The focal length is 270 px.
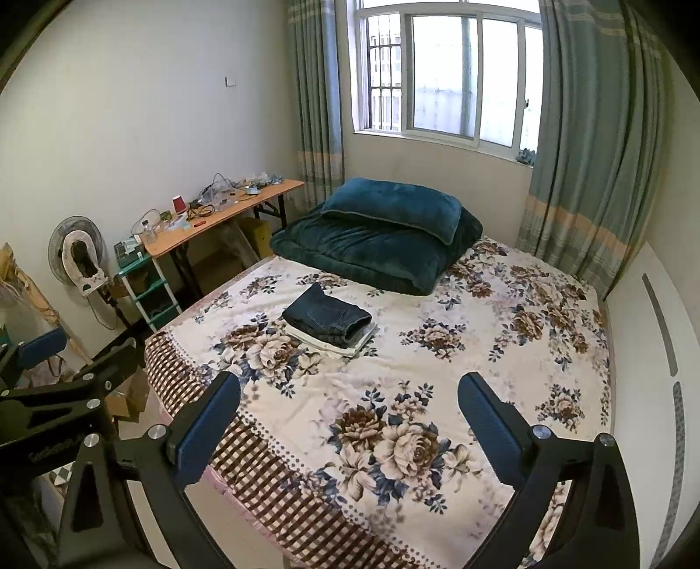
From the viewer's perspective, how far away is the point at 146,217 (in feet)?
4.982

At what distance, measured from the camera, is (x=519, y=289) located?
1219mm

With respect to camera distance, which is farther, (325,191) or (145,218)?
(325,191)

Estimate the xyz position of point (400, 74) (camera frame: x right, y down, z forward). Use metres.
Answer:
(0.432, -1.892, 1.712)

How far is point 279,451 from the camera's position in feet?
2.258

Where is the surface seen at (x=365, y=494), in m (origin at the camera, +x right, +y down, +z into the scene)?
(0.043, 0.562, 0.591)

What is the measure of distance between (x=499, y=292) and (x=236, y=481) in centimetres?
137.9

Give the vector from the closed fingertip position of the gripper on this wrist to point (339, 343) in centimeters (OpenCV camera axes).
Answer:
(-4.0, 14.6, 82.6)

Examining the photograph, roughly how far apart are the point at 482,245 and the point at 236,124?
7.034ft

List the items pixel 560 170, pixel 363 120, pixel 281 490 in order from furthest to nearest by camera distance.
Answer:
pixel 363 120
pixel 560 170
pixel 281 490

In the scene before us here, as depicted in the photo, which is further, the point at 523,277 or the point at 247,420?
the point at 523,277

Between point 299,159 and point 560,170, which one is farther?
point 299,159

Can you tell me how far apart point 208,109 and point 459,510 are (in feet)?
8.892

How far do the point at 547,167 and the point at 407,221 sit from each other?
3.431 feet

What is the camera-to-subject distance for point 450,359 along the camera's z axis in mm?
954

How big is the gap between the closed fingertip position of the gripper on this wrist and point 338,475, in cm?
70.5

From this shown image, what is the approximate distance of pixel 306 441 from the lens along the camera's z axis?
0.723 m

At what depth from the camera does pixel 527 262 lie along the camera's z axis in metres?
1.403

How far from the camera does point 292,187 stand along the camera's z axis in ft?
6.391

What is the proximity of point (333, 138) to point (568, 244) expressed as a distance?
2.121 meters

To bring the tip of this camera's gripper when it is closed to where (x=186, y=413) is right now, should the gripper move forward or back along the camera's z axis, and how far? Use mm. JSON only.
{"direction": "back", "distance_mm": 39}

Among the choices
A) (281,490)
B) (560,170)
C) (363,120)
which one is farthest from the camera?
(363,120)

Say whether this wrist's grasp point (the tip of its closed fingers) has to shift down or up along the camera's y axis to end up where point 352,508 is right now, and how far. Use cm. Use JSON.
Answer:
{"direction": "down", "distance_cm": 55.4}

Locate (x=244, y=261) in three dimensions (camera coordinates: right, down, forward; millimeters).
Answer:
(-891, -266, 2126)

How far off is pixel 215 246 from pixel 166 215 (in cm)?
60.1

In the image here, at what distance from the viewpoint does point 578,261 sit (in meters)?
1.356

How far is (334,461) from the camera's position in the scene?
675mm
